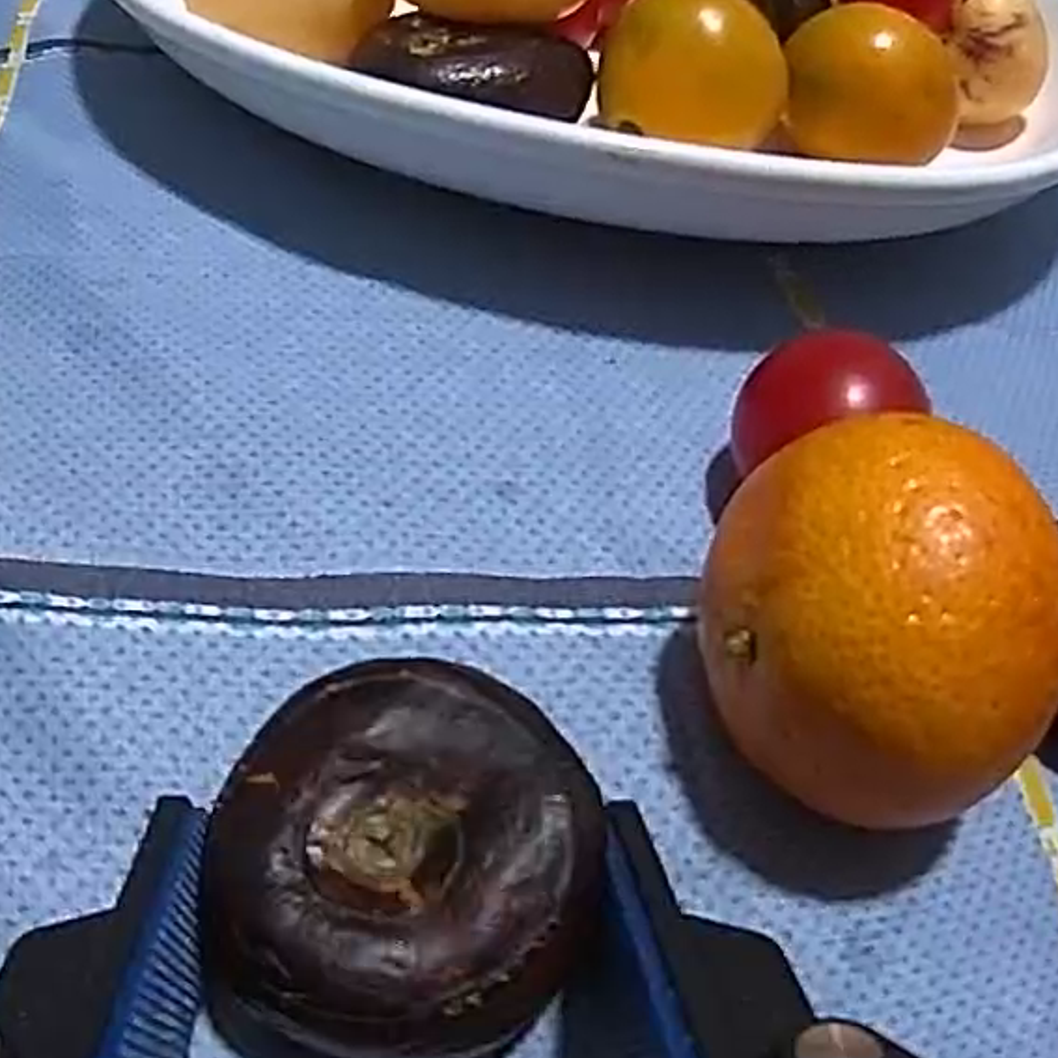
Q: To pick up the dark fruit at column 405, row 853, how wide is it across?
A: 3.9 cm
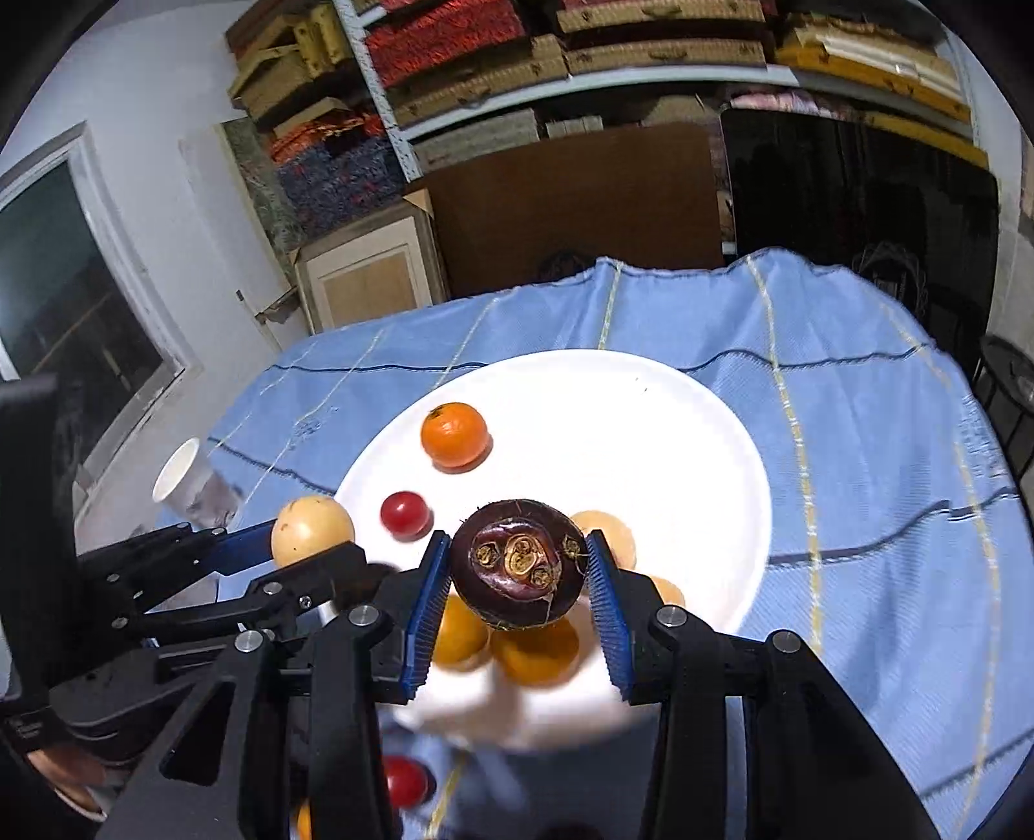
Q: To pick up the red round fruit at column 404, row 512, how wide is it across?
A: 2.9 cm
